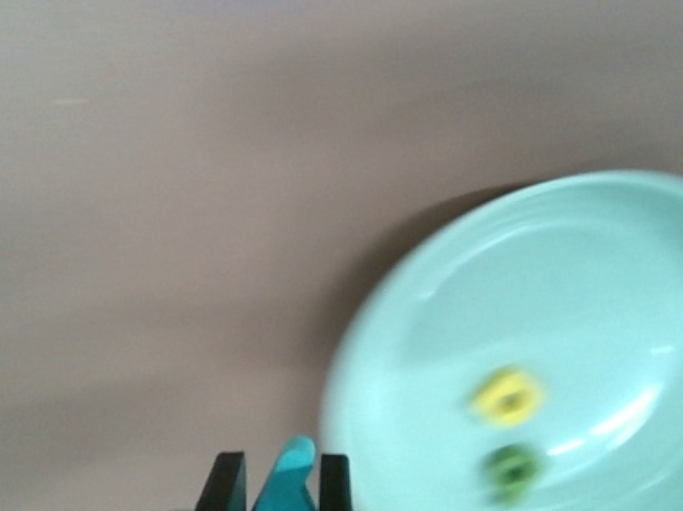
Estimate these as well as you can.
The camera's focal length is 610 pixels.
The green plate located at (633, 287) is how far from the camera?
26.0 cm.
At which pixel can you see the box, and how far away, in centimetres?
Can't see any box.
